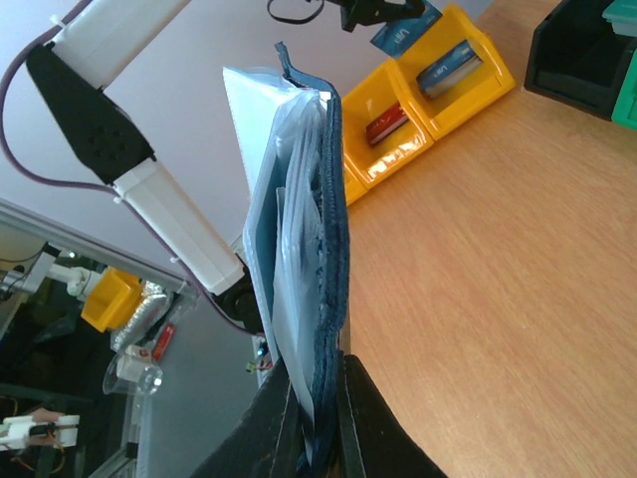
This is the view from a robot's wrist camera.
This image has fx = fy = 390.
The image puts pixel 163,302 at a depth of 94 cm.
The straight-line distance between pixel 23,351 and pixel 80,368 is 54 cm.
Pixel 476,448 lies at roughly 36 cm from the camera.
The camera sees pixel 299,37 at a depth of 66 cm.
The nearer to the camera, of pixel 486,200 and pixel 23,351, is pixel 486,200.
